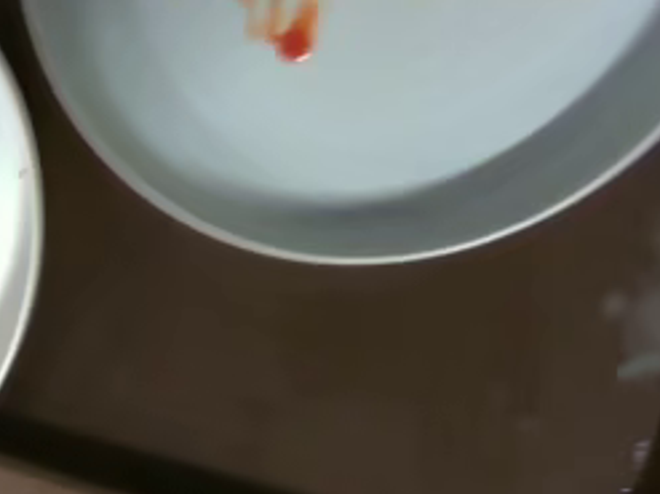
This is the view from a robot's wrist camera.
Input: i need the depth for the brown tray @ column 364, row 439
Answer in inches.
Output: 10.1 inches, roughly.
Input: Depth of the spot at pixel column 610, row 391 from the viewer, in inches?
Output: Estimated at 9.8 inches.
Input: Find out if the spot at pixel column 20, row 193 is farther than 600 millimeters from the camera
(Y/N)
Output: N
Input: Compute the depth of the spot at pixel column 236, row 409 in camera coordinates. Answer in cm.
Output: It's roughly 26.0 centimeters from the lens.
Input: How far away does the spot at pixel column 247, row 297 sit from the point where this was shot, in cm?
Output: 25.9 centimeters or so.
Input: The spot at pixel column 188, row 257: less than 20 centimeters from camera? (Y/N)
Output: N
